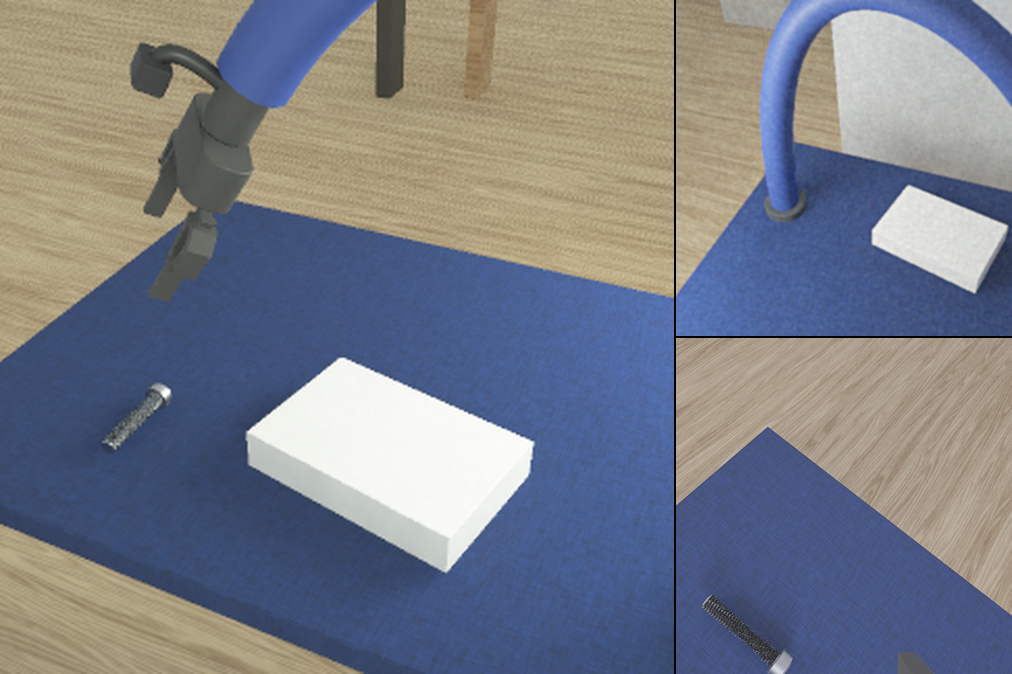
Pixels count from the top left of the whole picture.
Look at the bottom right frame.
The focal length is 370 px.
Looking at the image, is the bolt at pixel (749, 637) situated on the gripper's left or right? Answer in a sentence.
For alignment with the bolt at pixel (749, 637), the direction of travel is left.
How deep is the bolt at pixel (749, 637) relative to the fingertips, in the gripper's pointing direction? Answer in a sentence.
The axial distance from the jaws to the bolt at pixel (749, 637) is 17.8 cm.
